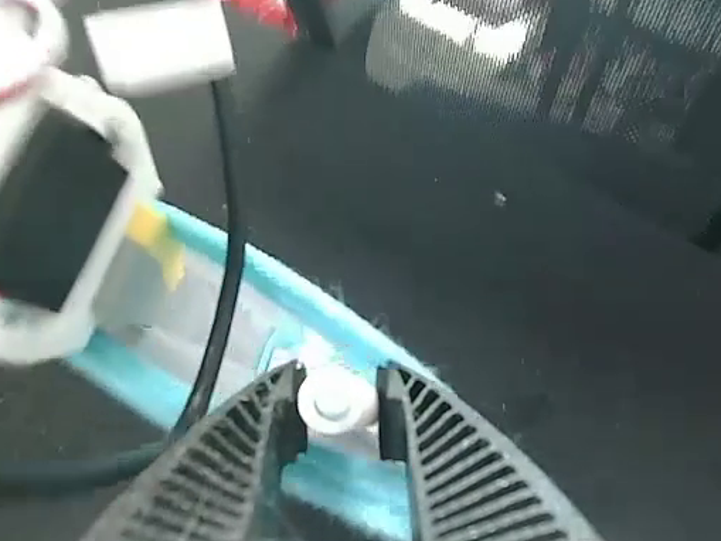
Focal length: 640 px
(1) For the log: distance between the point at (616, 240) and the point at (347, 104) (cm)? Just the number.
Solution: 20.6
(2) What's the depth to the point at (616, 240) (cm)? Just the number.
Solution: 38.2
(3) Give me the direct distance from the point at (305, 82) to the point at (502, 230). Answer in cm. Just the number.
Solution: 18.7
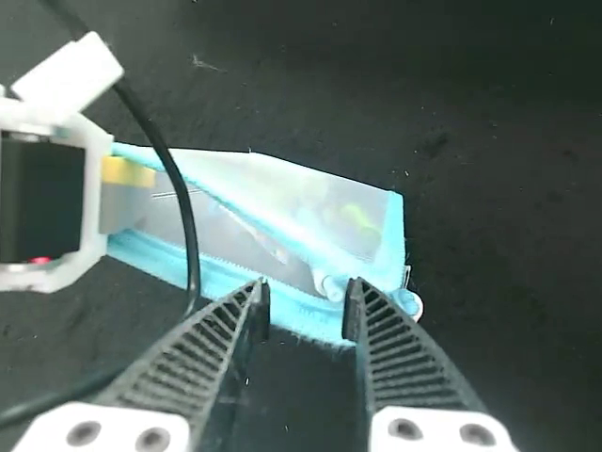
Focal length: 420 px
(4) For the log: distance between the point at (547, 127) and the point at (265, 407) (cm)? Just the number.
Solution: 27.7
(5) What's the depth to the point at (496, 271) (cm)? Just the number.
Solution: 28.6
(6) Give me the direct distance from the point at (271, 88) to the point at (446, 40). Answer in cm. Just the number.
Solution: 14.1
